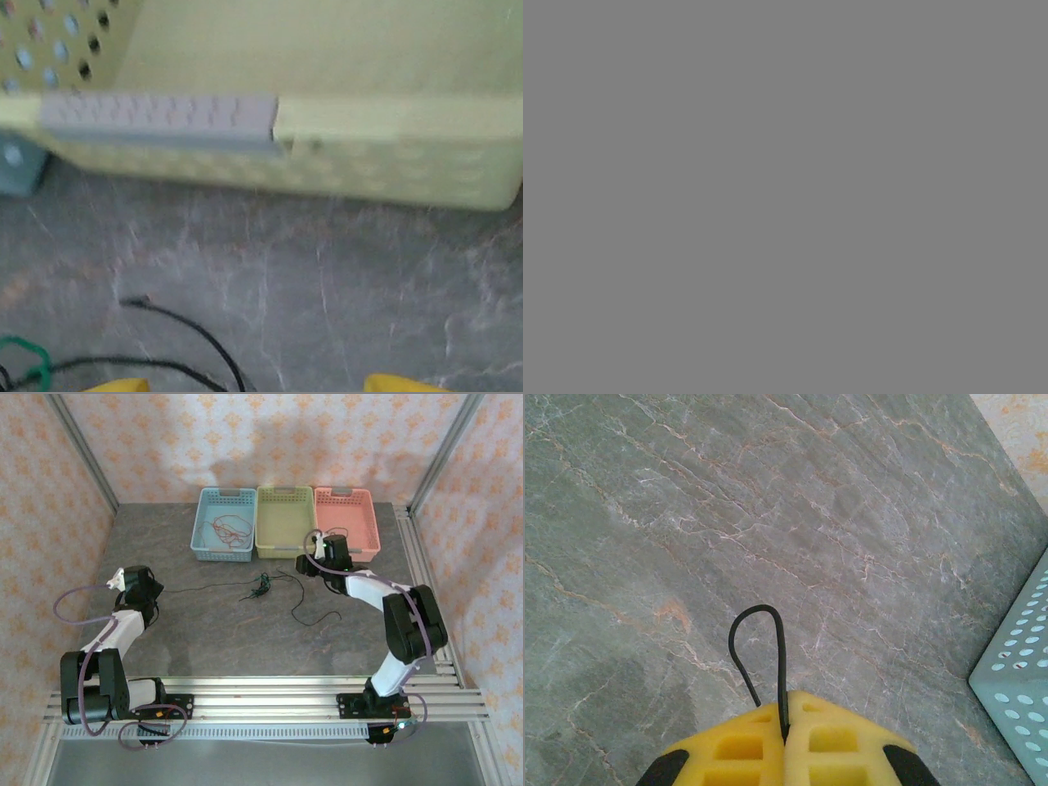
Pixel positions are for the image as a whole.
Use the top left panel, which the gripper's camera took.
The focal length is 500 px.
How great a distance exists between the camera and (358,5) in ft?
0.73

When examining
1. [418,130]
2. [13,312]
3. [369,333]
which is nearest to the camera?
[418,130]

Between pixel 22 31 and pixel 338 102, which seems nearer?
pixel 338 102

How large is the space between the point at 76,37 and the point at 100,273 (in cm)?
11.2

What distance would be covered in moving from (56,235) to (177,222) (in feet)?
0.22

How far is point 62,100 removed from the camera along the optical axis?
0.15 metres

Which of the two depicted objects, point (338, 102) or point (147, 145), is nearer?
point (338, 102)

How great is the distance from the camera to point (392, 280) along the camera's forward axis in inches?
6.98

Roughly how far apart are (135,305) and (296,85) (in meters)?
0.12

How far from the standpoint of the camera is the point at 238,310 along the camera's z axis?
0.19m

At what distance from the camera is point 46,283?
0.23 m

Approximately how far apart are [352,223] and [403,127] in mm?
86

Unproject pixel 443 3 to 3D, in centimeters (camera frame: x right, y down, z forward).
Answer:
(7.5, -7.9, 20.8)

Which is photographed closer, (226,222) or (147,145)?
(147,145)

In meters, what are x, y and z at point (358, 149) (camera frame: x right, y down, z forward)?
(0.026, -0.013, 0.138)

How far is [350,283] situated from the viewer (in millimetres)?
182

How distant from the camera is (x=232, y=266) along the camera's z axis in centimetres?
20.2

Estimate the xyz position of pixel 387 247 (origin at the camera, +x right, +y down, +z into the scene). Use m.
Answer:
(0.046, 0.019, 0.182)

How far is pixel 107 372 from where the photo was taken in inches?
8.05

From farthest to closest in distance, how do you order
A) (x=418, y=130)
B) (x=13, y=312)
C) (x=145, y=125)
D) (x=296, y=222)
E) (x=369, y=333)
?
(x=13, y=312) > (x=296, y=222) > (x=369, y=333) > (x=145, y=125) > (x=418, y=130)

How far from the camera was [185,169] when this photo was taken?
19.9 centimetres

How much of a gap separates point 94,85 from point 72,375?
13.7 centimetres

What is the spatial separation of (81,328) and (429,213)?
0.15 meters
